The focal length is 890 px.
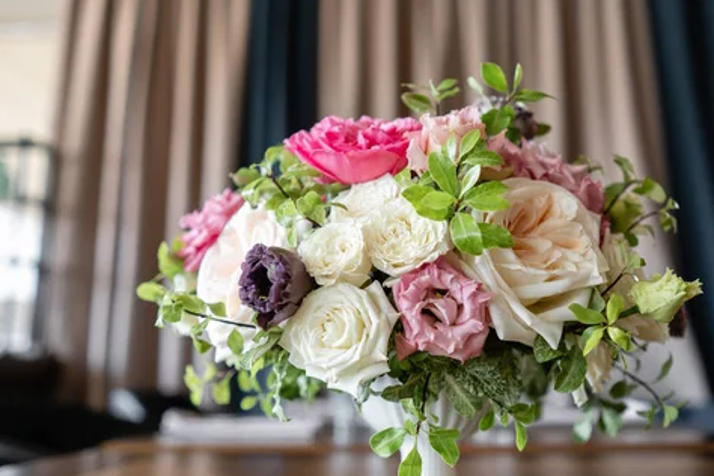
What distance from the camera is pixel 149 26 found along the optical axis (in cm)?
419

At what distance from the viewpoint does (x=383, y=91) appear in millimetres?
3940

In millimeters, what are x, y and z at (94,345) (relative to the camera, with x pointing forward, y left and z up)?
(3879, 1132, -464)

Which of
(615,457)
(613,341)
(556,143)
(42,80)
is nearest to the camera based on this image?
(613,341)

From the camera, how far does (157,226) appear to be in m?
4.00

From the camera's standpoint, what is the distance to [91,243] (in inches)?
158

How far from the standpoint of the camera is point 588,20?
397cm

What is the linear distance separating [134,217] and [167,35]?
35.7 inches

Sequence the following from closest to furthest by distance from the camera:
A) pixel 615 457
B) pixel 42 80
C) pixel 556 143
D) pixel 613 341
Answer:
pixel 613 341
pixel 615 457
pixel 556 143
pixel 42 80

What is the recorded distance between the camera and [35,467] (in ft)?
4.25

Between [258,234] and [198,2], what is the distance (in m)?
3.55

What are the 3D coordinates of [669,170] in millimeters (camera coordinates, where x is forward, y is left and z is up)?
(3812, -1361, 292)

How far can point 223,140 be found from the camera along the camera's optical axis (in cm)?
394

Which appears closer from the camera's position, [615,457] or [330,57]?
[615,457]

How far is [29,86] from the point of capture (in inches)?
194

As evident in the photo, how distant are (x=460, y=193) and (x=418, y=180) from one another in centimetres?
7

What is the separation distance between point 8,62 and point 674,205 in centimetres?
469

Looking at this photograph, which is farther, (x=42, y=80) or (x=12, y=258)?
(x=42, y=80)

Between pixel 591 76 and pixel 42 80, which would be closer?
pixel 591 76

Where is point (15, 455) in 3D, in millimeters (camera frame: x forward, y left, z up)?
(1558, 588, -376)

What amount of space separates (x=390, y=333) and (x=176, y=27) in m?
3.70

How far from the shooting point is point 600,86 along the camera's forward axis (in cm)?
391

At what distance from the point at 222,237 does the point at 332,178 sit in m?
0.14
